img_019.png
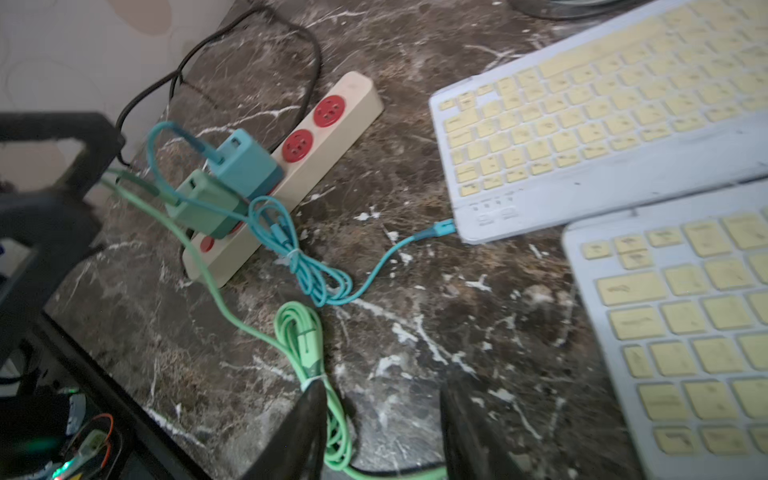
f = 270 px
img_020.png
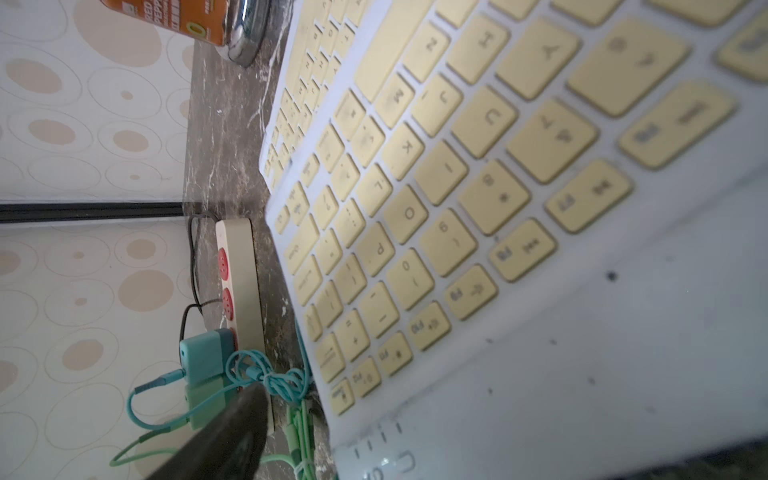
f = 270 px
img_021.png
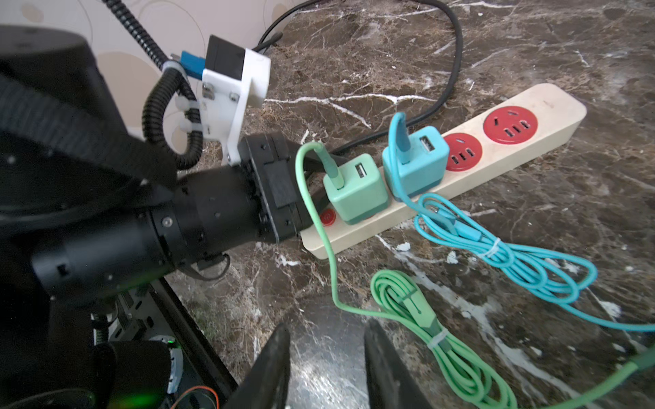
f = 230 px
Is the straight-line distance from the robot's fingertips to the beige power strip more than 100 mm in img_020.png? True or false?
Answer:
True
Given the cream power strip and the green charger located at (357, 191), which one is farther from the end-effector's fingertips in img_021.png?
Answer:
The cream power strip
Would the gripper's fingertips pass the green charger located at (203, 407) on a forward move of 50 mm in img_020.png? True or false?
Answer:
False
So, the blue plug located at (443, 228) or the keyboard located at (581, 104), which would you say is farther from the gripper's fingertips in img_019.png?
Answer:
The keyboard
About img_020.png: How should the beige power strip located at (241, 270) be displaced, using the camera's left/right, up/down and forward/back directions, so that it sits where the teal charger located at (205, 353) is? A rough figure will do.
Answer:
Left 23 mm / down 78 mm / back 29 mm
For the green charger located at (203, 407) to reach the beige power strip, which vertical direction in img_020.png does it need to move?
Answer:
Up
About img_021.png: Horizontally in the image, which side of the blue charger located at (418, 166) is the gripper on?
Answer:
Left
